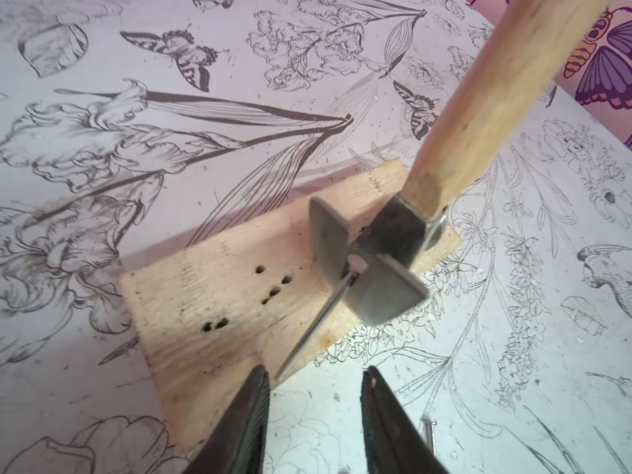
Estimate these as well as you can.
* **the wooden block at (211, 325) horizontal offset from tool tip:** 51 mm left
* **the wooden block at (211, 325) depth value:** 131 mm
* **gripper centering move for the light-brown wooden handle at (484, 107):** 50 mm right, 81 mm up
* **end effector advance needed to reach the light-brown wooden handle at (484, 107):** 25 mm
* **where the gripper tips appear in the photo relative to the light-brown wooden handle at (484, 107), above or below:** below
